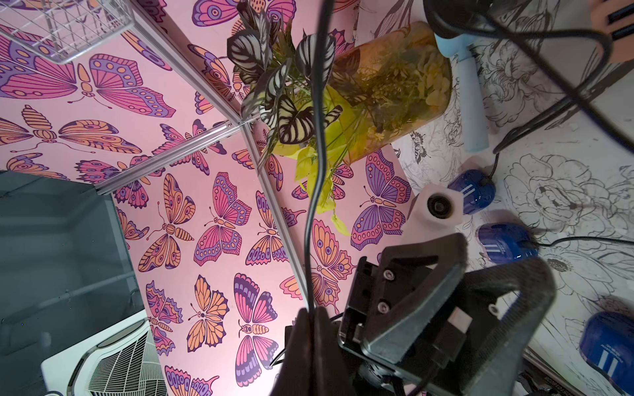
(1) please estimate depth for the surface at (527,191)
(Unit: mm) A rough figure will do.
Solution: 263 millimeters.
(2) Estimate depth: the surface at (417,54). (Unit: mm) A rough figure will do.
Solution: 307 millimeters.
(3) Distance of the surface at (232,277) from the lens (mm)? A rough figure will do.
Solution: 743 millimeters.
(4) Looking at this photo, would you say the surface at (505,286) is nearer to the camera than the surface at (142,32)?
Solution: Yep.
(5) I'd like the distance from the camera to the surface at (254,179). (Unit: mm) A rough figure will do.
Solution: 756 millimeters.
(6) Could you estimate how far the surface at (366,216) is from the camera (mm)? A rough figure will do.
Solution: 704 millimeters.
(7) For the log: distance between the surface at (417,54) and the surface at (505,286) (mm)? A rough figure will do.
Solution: 301 millimeters.
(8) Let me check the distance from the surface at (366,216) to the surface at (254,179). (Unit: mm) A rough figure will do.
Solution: 389 millimeters.
